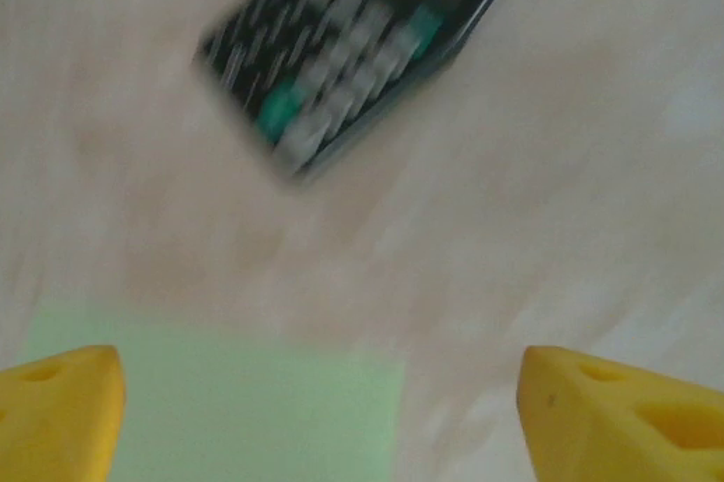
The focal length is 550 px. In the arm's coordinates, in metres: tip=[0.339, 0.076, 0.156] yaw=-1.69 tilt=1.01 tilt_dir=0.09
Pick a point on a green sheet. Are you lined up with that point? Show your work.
Green sheet: pixel (229, 415)
Going straight down, the gripper lands at: (435, 434)
Gap right in the picture: about -0.086 m
Gap up in the picture: about 0.010 m
Picture right, in the arm's axes = (cos(yaw), sin(yaw)) = (cos(-1.69), sin(-1.69)) = (-0.119, -0.993)
Picture up, in the arm's axes = (-sin(yaw), cos(yaw)) = (0.993, -0.119)
Move = gap right * picture right + gap up * picture up = -0.086 * (-0.119, -0.993) + 0.010 * (0.993, -0.119) = (0.020, 0.084) m
New position = tip + move = (0.339, 0.076) + (0.020, 0.084) = (0.359, 0.160) m
Length of the move = sqrt(0.020^2 + 0.084^2) = 0.086 m
Lined up (within 0.02 m)? 0.086 >= 0.02, so no
